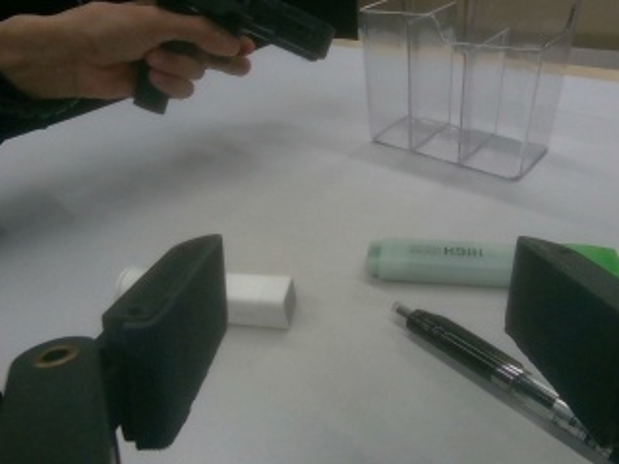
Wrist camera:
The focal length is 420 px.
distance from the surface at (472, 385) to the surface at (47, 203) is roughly 13 inches
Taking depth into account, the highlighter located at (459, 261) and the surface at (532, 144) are 5 inches apart.
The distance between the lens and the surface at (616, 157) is 11 inches.
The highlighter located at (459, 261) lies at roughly 8 inches from the camera.
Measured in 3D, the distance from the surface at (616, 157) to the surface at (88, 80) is 15 inches.
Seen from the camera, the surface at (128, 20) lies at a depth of 12 inches.
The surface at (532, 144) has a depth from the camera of 11 inches.
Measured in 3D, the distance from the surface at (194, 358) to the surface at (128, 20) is 12 inches.
